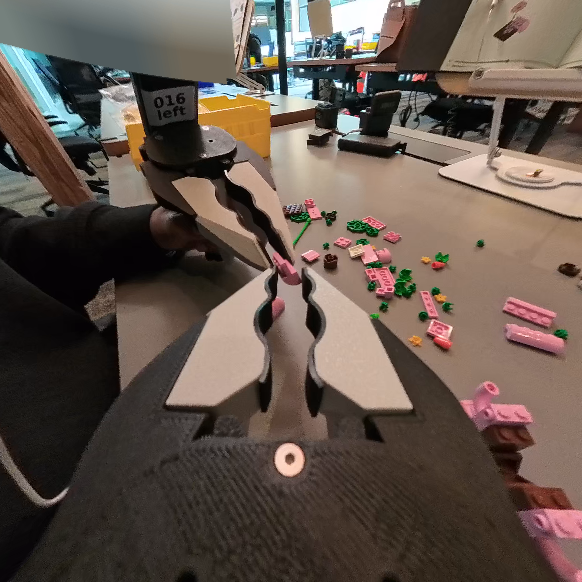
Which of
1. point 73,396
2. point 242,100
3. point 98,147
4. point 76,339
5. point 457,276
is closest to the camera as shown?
point 73,396

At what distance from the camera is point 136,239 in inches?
10.68

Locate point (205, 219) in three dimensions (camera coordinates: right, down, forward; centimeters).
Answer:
(-5.8, -4.8, 16.5)

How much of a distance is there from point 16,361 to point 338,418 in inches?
8.61

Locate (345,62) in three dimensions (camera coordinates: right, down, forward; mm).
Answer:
(443, -1863, 1988)

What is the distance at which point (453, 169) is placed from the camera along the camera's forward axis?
0.45 m

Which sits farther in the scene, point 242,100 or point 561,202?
point 242,100

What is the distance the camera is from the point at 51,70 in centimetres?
310.4

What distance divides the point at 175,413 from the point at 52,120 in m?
2.80

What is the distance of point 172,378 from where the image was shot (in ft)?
0.23

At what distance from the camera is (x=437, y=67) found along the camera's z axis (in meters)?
0.36

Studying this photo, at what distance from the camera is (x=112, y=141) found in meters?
0.64

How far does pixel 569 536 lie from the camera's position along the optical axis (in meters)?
0.09

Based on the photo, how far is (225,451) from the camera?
5.1 centimetres

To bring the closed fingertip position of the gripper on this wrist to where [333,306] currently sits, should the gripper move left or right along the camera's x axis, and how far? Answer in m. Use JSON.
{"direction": "right", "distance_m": 0.017}

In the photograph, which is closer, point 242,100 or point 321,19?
point 242,100

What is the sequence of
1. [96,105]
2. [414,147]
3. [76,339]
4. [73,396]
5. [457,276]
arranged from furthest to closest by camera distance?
[96,105], [414,147], [457,276], [76,339], [73,396]

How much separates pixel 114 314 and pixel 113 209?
0.12 m

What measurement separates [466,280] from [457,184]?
255 millimetres

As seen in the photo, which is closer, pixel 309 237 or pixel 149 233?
pixel 149 233

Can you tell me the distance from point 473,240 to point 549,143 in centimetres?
363.0

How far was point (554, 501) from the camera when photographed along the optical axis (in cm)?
10.2

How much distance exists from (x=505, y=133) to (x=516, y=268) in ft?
6.56

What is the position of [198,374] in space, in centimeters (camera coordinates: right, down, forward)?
(-2.7, 2.5, 7.2)

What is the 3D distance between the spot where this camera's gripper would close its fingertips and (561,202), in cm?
43.7

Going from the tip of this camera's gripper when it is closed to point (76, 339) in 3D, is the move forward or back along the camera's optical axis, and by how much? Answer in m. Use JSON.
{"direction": "forward", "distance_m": 0.064}

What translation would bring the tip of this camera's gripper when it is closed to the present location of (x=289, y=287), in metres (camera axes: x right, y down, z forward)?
(-0.001, 0.011, 0.108)
